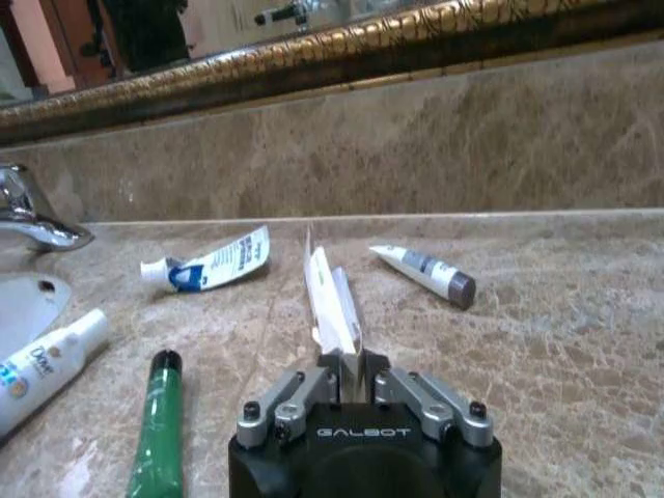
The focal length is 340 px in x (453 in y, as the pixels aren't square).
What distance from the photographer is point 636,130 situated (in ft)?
1.079

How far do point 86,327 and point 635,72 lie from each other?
21.84 inches

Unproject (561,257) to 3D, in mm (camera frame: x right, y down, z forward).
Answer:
(218, 0, 319)

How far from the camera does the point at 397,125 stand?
403 mm

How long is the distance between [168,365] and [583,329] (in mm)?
322

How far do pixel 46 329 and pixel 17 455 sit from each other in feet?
0.567

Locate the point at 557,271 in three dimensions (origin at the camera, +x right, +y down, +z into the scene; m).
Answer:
(0.205, 0.010, 0.306)

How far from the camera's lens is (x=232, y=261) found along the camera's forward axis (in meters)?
0.403

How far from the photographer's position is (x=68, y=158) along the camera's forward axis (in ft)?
2.021

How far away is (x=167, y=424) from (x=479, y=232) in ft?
1.096

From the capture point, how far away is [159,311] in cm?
37.6

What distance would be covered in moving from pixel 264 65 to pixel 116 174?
34.8 centimetres

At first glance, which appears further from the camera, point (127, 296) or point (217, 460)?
point (127, 296)

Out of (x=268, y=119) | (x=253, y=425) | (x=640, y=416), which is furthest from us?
(x=268, y=119)

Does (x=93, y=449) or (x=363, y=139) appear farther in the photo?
(x=363, y=139)

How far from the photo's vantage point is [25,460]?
255mm

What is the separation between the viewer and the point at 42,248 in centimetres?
58.7

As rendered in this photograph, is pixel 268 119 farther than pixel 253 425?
Yes

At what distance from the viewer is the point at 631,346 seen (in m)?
0.233

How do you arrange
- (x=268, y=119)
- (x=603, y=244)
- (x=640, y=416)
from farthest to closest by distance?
(x=268, y=119) > (x=603, y=244) > (x=640, y=416)

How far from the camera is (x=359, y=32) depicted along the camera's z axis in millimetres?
371

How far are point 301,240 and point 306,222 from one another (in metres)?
0.042

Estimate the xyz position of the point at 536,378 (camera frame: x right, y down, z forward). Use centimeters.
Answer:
(13.8, 6.2, 22.8)
